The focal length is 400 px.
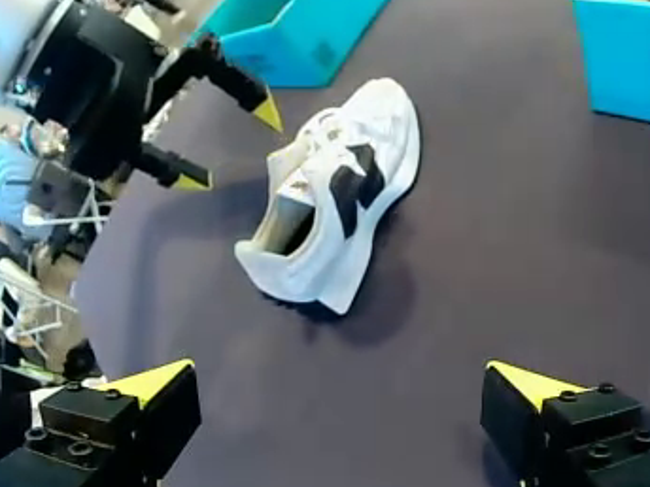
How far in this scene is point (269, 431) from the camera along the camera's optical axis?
40.0cm

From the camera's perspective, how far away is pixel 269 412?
41.1cm

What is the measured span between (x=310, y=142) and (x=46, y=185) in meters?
2.70

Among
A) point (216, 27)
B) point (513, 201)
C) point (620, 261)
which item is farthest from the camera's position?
point (216, 27)

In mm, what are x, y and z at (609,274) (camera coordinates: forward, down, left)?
(266, 29, -233)

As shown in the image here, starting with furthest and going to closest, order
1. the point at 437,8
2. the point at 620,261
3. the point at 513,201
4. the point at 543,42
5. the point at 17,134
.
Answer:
the point at 17,134 → the point at 437,8 → the point at 543,42 → the point at 513,201 → the point at 620,261

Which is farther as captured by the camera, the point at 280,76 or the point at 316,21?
the point at 280,76

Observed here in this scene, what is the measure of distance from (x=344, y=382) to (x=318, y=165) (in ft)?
0.69

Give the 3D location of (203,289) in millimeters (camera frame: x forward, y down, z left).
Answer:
(571, 70, 181)

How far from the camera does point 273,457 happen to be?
0.38 metres

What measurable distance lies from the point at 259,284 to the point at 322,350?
10.1 cm

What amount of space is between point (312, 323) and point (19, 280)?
458.2cm

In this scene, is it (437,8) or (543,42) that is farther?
(437,8)

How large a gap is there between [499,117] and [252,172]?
0.39 meters

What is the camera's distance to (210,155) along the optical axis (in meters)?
0.74

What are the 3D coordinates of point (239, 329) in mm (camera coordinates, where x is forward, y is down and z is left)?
(490, 110, 109)

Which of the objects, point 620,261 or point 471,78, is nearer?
point 620,261

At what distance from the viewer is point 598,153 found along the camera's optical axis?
1.008 ft

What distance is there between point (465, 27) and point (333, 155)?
1.018ft

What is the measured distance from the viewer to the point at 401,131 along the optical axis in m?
0.41

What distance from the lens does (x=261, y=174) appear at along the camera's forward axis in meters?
0.60

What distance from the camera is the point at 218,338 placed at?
506 millimetres

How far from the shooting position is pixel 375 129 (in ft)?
1.32
